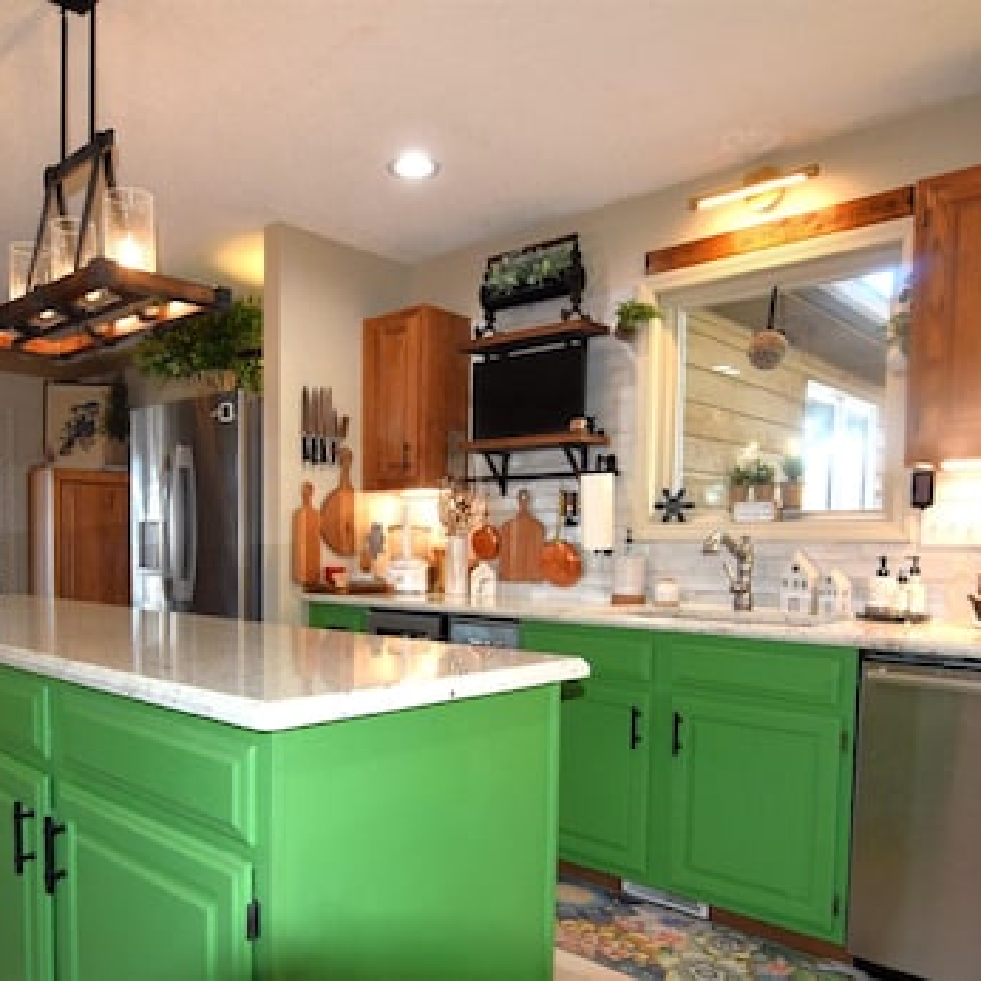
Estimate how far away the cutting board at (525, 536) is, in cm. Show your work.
Opposite edges: (524, 489), (520, 582)
True size ≈ 41.3 cm
Size in pixels = √((524 − 520)² + (582 − 489)²) = 93 px
Focal length ≈ 810 px
Distance from the camera = focal length × true size ÷ size in pixels = 810 × 41.3 ÷ 93 = 359.7 cm
